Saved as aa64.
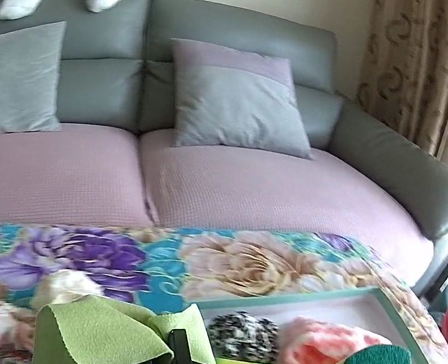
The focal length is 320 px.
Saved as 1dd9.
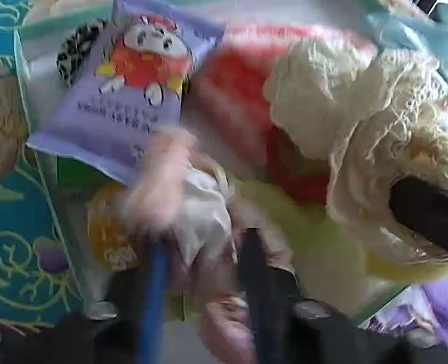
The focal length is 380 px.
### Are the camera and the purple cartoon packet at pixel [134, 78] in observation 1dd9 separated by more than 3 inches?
yes

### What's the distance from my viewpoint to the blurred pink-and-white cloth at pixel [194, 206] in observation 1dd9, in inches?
about 4.5 inches

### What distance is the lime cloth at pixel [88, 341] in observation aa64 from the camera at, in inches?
about 3.7 inches

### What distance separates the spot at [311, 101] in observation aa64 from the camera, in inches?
about 47.1 inches

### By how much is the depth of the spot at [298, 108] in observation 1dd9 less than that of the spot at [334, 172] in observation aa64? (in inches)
30.1 inches

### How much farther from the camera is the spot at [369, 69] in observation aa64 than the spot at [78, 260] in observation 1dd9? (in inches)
54.6 inches

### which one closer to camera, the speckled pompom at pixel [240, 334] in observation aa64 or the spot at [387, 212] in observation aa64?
the speckled pompom at pixel [240, 334] in observation aa64

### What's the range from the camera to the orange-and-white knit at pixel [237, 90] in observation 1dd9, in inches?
about 8.2 inches

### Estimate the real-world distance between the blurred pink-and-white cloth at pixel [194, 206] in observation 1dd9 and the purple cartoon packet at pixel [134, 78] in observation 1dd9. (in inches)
about 3.1 inches

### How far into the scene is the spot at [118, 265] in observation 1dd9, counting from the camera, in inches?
about 6.5 inches

